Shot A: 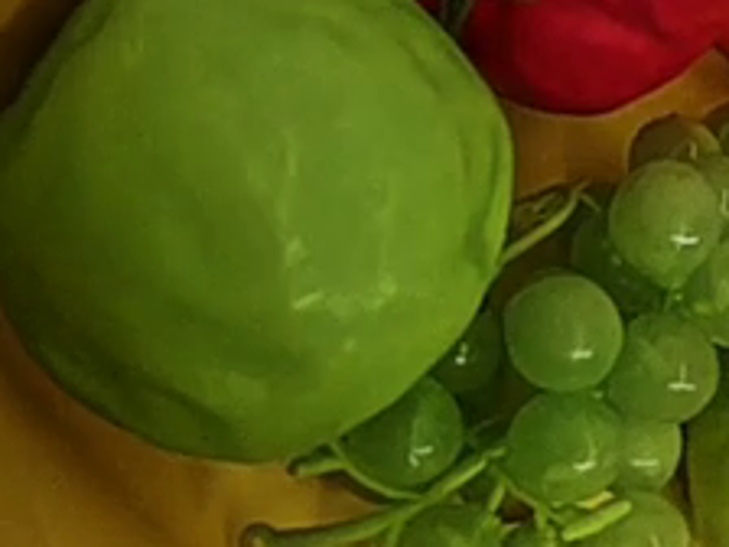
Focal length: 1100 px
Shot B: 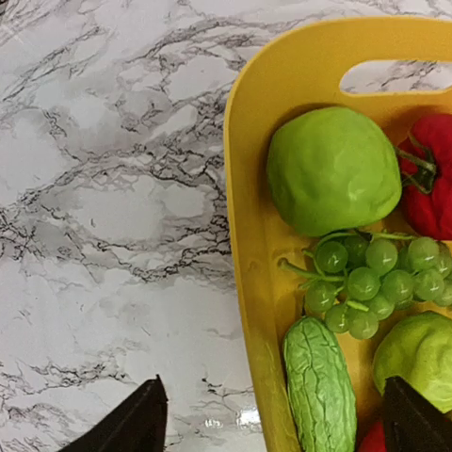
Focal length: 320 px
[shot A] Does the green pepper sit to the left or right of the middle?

left

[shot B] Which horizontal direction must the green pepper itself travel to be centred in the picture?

left

